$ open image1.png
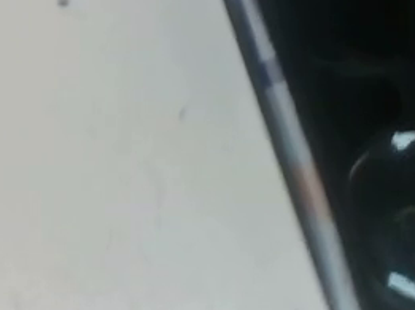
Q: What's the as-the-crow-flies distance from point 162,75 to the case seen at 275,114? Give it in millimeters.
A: about 35 mm
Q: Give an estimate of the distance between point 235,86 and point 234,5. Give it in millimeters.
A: about 24 mm
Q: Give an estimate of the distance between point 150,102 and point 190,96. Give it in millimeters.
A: about 12 mm
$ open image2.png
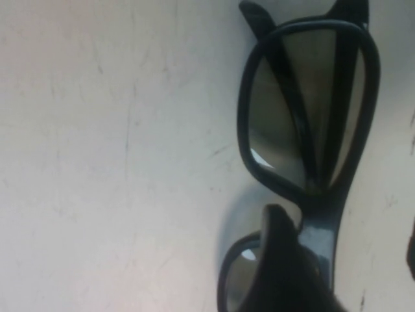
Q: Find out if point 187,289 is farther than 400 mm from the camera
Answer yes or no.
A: no
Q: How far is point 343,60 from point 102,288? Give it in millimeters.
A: about 136 mm
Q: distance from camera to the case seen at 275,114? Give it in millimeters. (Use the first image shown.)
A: about 280 mm
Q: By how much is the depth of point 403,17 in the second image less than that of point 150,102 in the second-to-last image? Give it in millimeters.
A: 137 mm
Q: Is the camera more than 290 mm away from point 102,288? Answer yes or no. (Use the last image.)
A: no
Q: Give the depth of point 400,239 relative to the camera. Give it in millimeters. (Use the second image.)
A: about 176 mm
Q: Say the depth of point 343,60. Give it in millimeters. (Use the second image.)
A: about 149 mm
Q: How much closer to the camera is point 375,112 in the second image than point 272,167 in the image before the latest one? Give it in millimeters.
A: 129 mm
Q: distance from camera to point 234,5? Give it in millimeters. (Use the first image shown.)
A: about 285 mm
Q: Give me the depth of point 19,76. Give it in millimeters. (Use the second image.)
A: about 144 mm
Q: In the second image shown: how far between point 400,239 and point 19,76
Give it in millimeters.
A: about 171 mm
